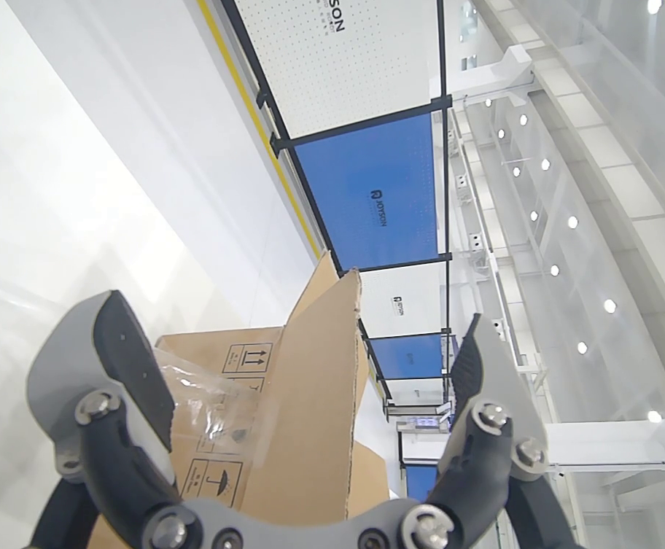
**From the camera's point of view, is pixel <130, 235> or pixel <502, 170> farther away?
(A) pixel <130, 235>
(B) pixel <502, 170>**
B

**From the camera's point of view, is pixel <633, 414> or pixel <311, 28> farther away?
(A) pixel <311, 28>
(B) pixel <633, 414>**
B

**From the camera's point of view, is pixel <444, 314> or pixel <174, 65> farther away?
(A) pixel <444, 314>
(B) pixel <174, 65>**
A

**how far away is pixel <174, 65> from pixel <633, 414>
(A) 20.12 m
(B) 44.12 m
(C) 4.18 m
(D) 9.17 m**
D

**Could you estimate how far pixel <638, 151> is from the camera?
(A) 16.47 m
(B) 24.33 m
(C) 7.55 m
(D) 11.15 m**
C

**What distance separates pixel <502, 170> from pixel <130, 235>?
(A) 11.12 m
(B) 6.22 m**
A

